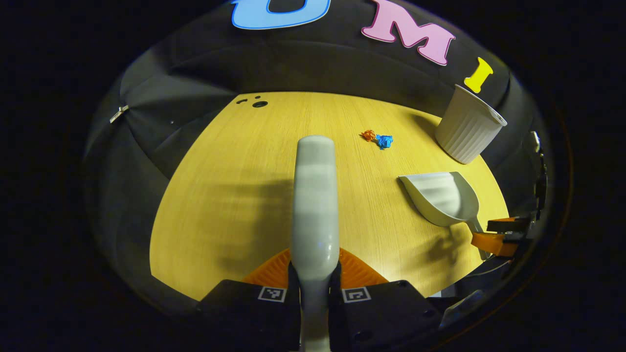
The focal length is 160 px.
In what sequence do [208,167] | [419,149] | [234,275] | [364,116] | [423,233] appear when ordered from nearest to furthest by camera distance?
[234,275] → [423,233] → [208,167] → [419,149] → [364,116]

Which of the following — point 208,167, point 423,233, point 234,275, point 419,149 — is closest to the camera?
point 234,275

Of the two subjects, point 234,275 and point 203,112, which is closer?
point 234,275

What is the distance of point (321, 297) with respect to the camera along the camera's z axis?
0.285 ft

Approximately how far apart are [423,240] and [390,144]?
0.266 m

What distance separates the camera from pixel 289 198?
0.274m

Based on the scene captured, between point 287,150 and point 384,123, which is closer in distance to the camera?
point 287,150

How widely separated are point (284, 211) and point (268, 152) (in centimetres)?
16.6

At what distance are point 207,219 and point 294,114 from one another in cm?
40.2

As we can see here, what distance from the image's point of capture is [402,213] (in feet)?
0.853

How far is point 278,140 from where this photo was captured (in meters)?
0.369

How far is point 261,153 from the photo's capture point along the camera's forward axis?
1.112 ft

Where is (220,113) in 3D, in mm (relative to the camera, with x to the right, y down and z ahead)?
(-344, -280, 456)

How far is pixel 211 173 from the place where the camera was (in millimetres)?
296

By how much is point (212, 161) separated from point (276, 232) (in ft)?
0.817

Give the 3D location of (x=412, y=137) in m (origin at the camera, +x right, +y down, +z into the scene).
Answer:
(0.318, -0.154, 0.415)

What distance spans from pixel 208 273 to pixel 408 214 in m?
0.384

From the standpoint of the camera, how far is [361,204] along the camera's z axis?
0.895ft

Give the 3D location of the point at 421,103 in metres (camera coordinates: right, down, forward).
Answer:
(0.475, -0.379, 0.487)

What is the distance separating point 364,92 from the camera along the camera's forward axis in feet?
1.678

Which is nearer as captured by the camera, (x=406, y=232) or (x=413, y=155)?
(x=406, y=232)

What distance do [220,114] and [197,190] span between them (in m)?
0.363

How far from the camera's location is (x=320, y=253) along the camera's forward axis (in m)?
0.104
